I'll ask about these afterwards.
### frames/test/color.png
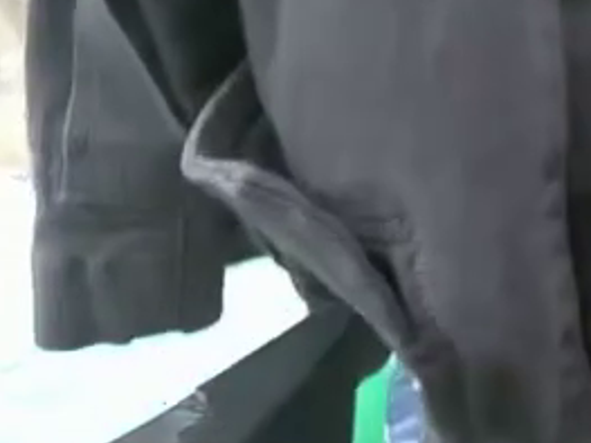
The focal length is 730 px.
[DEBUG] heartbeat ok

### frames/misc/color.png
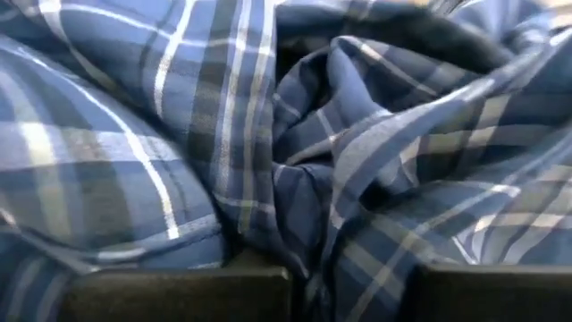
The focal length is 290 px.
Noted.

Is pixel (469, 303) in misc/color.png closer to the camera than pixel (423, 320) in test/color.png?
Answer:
yes
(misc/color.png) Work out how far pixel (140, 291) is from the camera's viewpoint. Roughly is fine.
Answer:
roughly 33 mm
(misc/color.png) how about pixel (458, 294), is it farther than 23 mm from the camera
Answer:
yes
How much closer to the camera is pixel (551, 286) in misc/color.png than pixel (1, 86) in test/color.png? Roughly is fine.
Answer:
3560 mm
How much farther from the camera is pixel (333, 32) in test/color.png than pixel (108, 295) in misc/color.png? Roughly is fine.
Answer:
71 mm
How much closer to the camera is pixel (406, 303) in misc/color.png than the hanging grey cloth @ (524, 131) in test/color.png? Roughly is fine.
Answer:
47 mm
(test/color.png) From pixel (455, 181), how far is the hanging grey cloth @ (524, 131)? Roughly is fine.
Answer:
roughly 12 mm
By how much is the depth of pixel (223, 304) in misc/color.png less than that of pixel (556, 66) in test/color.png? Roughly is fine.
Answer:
54 mm
